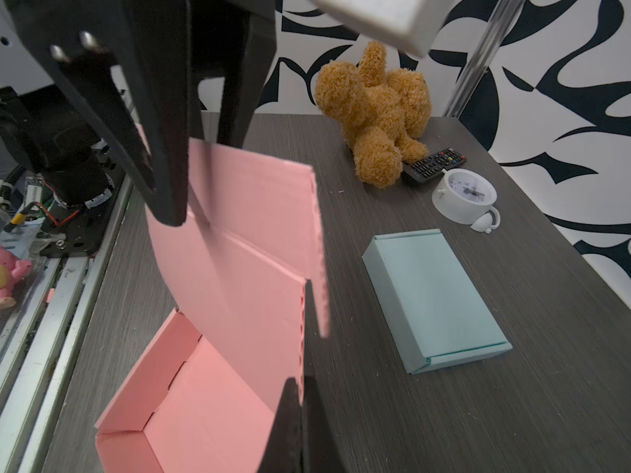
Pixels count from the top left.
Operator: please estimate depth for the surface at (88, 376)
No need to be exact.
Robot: 25cm
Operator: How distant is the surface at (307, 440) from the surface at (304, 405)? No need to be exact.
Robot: 1cm
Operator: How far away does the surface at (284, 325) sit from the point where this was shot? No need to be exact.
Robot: 11cm
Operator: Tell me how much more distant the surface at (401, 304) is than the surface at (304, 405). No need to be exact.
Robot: 23cm
